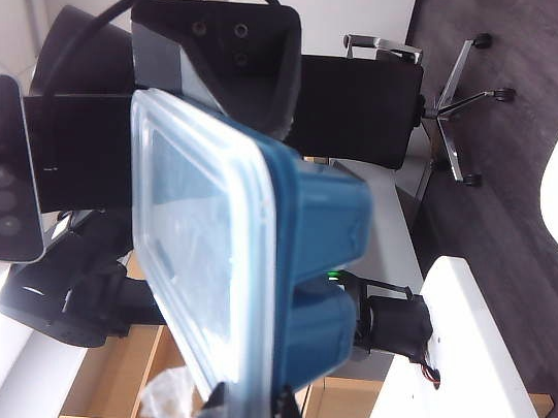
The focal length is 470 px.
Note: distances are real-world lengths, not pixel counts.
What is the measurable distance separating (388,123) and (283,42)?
1.99 metres

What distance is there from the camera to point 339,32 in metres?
3.35

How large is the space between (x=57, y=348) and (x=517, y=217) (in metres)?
2.99

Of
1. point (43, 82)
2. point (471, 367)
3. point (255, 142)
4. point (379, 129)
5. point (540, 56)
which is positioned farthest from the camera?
point (379, 129)

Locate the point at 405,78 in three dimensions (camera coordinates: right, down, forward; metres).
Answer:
(0.548, -0.561, 2.014)

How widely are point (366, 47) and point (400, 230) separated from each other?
3.161 ft

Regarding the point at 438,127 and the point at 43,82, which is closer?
the point at 43,82

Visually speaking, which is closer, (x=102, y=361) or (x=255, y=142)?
(x=255, y=142)

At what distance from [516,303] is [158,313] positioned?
156.6cm

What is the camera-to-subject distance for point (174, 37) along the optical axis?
0.540 ft

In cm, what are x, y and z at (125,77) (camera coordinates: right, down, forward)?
(-6.6, -5.6, 20.4)

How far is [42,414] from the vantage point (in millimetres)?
2943

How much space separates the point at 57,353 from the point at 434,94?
2.97 meters

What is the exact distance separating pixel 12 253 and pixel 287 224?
15.2cm

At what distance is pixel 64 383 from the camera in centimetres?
308.4

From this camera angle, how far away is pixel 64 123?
0.19 m

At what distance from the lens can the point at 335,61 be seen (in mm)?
1988

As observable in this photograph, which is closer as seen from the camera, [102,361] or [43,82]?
[43,82]

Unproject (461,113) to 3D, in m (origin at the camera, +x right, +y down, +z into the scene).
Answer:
(0.929, -0.488, 2.363)

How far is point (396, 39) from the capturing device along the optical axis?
3.38 meters

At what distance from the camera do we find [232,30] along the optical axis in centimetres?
17.8

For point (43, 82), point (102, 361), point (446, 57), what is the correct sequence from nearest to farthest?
point (43, 82), point (446, 57), point (102, 361)

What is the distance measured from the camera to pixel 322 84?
201.9 cm
